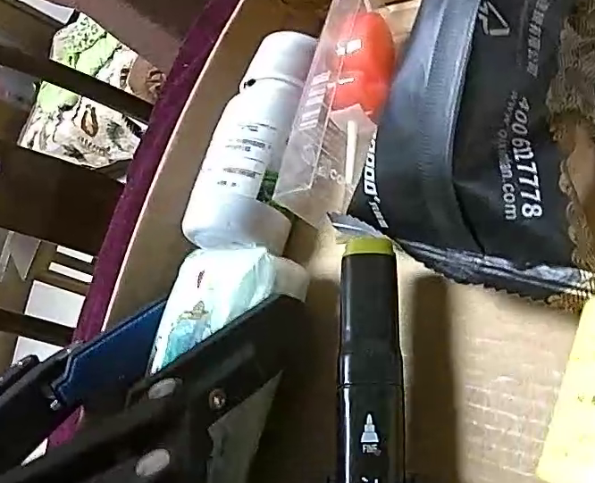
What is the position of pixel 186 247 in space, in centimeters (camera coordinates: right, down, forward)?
(-4.0, 0.1, 19.8)

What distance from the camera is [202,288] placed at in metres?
0.159

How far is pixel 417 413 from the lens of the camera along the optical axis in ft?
0.414

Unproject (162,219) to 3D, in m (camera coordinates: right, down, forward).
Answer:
(-0.049, -0.009, 0.195)

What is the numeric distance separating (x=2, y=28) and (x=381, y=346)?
3333mm

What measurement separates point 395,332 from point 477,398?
0.97 inches

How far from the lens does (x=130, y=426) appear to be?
0.105 meters

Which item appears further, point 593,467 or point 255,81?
point 255,81

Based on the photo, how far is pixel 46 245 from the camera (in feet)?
4.523

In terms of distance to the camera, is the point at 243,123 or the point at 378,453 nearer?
the point at 378,453

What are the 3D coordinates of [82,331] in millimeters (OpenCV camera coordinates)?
(-111, 42, 264)

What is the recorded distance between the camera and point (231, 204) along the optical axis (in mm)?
161

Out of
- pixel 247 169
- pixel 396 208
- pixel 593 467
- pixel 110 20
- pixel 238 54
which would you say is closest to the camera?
pixel 593 467

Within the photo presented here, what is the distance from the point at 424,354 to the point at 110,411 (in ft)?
0.338

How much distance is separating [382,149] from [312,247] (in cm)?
5.6

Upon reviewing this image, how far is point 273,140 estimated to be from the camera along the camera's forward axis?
0.167m

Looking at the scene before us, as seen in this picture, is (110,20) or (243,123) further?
(110,20)

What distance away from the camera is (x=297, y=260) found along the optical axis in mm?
172

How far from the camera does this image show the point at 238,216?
0.160m

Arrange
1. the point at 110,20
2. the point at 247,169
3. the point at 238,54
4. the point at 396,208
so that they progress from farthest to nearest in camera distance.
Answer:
the point at 110,20, the point at 238,54, the point at 247,169, the point at 396,208

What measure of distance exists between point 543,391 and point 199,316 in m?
0.094

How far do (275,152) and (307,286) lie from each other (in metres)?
0.042

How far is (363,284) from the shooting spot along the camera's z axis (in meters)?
0.125
